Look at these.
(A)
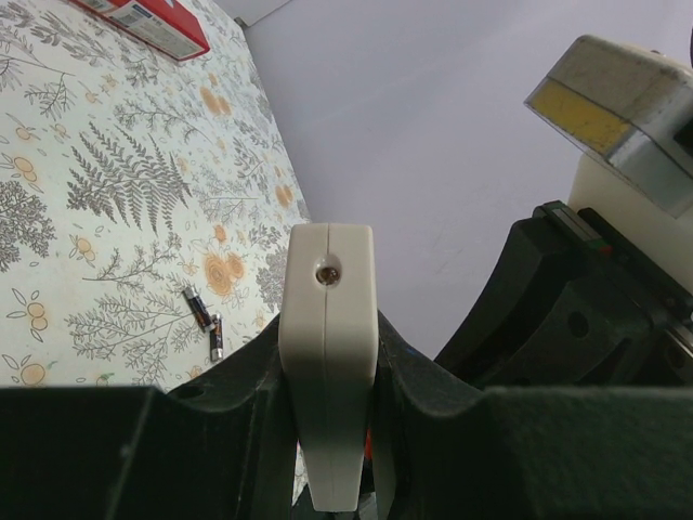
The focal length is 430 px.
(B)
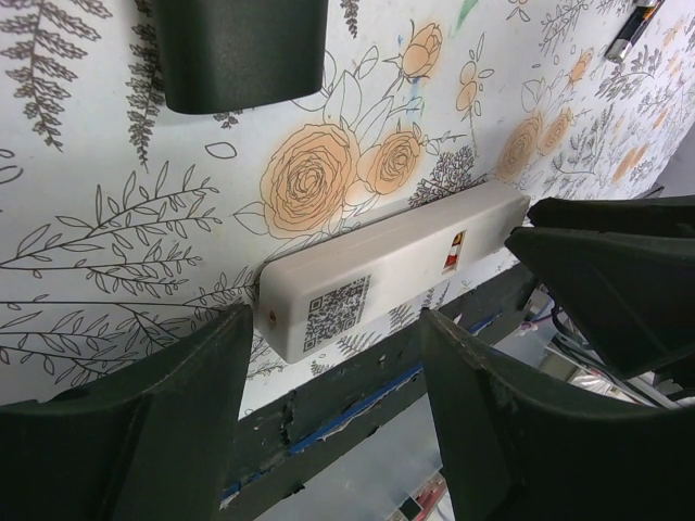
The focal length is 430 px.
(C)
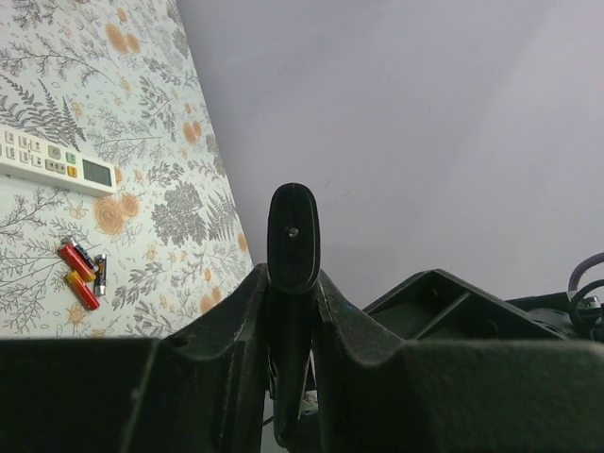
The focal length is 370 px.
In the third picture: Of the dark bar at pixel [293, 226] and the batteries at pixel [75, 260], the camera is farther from the batteries.
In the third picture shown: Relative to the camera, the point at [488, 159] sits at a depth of 0.700 meters.
